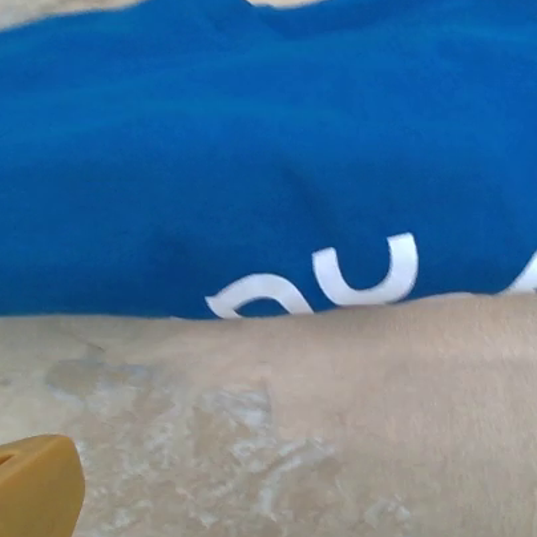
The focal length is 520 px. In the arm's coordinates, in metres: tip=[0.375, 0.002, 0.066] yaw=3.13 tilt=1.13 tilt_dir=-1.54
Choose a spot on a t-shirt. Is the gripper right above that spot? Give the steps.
T-shirt: pixel (309, 148)
Spot straight below the gripper: (349, 515)
Offset right in the image ≈ -0.007 m
Offset up in the image ≈ 0.081 m
Image right, in the arm's axes = (cos(yaw), sin(yaw)) = (cos(3.13), sin(3.13)) = (-1.000, 0.012)
Image up, in the arm's axes = (-sin(yaw), cos(yaw)) = (-0.012, -1.000)
Move = offset right × image right + offset up × image up = -0.007 × (-1.000, 0.012) + 0.081 × (-0.012, -1.000) = (0.006, -0.081) m
Goal = tip + move = (0.375, 0.002) + (0.006, -0.081) = (0.381, -0.079) m
Length of the move = √(0.006² + (-0.081)²) = 0.081 m
Lined up (within 0.02 m)? 0.081 ≥ 0.02, so no
